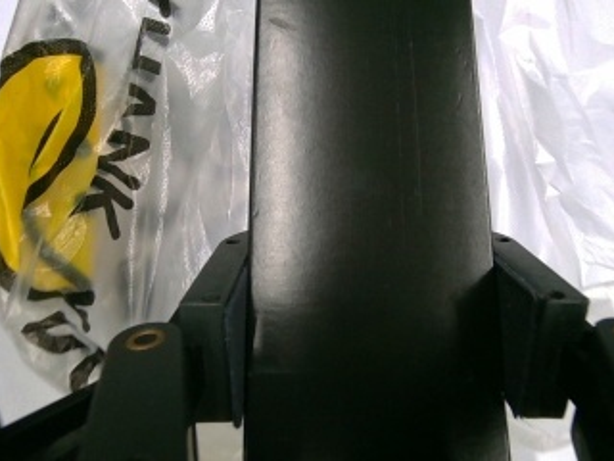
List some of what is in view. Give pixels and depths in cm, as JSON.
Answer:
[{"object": "tube", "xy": [365, 173], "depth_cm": 8.5}, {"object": "bag", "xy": [48, 164], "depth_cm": 16.9}]

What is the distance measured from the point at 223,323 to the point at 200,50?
0.14 meters

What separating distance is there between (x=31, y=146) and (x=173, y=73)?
0.203 feet

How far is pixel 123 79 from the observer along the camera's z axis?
0.618 ft

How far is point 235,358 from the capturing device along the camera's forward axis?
7.5 cm

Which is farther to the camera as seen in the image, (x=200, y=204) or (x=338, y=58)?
(x=200, y=204)

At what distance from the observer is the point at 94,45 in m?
0.19

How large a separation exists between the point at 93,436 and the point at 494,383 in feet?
0.22

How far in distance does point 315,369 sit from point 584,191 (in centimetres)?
19.0

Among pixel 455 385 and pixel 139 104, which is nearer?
pixel 455 385

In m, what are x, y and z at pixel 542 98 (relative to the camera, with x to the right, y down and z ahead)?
(0.129, -0.072, 0.221)

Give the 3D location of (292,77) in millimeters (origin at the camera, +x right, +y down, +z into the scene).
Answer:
(-3, -33, 89)

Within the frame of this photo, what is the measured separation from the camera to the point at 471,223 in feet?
0.27

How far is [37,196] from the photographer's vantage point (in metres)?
0.16

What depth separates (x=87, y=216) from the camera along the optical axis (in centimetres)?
17.0

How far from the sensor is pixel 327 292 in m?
0.08

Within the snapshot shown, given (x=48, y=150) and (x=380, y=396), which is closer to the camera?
(x=380, y=396)

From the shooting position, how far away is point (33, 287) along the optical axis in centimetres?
14.9
